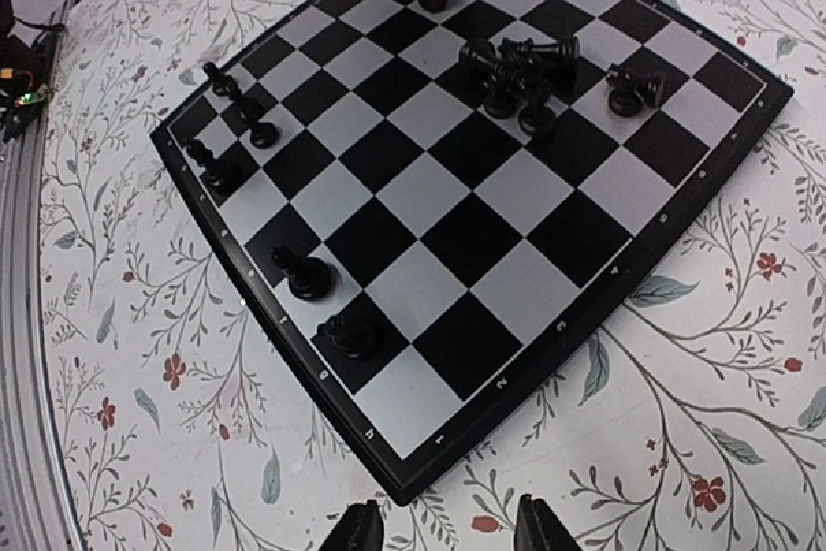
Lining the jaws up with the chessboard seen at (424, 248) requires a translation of 7 mm left and 17 mm up.
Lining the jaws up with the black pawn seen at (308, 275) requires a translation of 56 mm left and 8 mm up.
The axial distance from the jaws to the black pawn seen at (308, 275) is 113 mm.
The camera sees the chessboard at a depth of 196 mm.
